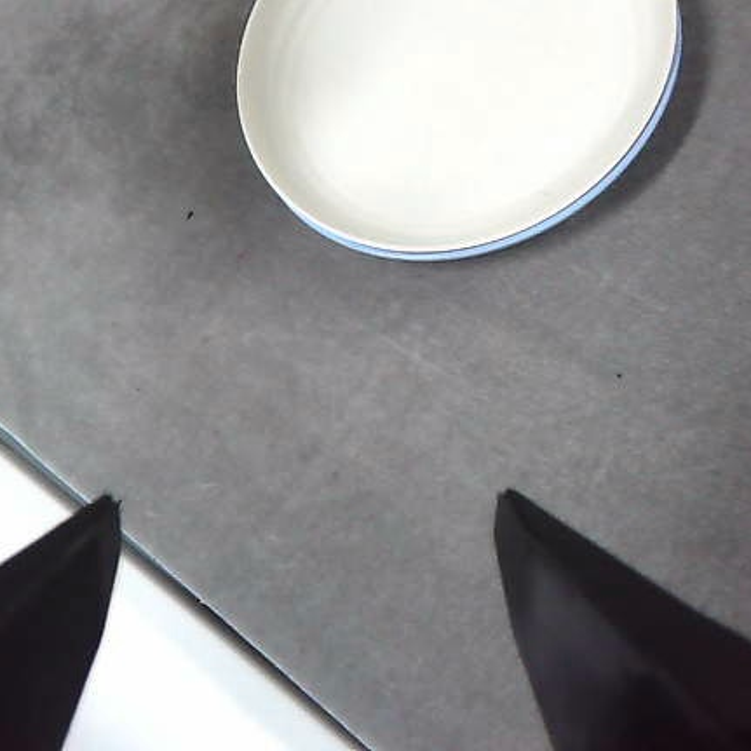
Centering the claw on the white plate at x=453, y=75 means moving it 0.07 m right and 0.05 m up.
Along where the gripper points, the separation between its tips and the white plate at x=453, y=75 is 0.30 m.
